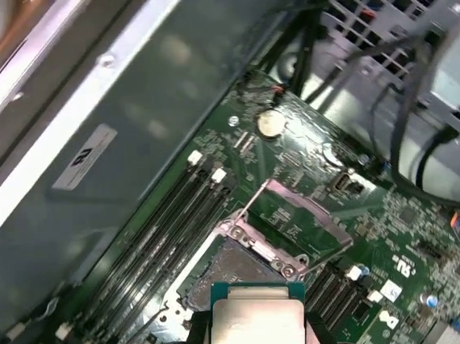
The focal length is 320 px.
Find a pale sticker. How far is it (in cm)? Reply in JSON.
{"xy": [103, 136], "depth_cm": 12.5}
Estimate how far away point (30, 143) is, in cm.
8.5
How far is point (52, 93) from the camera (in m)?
0.09
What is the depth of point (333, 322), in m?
0.23
